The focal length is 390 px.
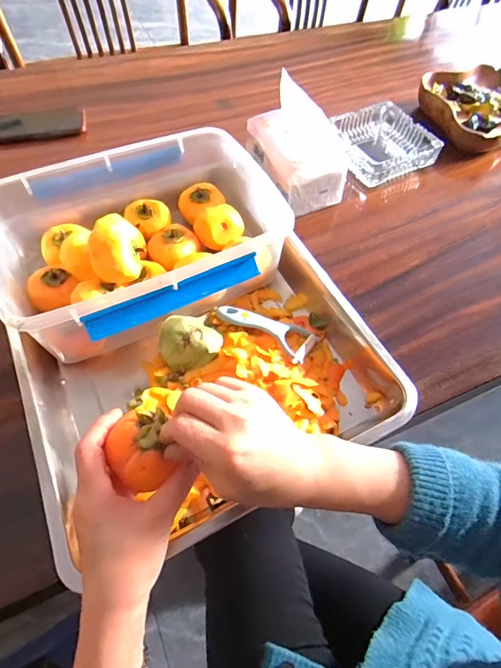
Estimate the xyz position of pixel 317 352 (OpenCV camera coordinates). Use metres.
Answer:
(0.080, 0.022, 0.451)

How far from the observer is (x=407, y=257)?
1.797ft

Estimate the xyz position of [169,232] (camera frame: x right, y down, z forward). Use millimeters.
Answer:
(-100, -127, 490)

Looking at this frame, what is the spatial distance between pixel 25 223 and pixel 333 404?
44.7cm

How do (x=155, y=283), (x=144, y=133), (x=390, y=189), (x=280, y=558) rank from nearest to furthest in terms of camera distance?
(x=155, y=283)
(x=280, y=558)
(x=390, y=189)
(x=144, y=133)

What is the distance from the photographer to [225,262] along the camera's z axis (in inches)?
16.19

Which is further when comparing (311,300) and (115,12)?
(115,12)

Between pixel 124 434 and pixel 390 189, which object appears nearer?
pixel 124 434

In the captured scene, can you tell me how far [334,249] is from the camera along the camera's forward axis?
0.544 metres

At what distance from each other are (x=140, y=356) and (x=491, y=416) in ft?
3.865

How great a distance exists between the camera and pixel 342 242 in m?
0.557

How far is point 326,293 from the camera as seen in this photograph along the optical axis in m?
0.459

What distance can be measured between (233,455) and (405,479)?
0.448ft

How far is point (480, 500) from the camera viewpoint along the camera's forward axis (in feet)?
0.906

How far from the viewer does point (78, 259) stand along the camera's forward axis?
42.7 cm

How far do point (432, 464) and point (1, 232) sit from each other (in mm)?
502

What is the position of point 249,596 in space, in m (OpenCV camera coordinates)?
(0.000, 0.304, 0.453)

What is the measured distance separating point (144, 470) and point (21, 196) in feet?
1.194

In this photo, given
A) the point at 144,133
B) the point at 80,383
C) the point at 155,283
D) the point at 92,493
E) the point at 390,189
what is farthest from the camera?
the point at 144,133

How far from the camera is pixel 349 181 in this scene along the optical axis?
2.104 feet

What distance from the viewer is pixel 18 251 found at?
19.57 inches

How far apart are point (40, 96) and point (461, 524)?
2.973 feet

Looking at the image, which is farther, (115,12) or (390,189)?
(115,12)
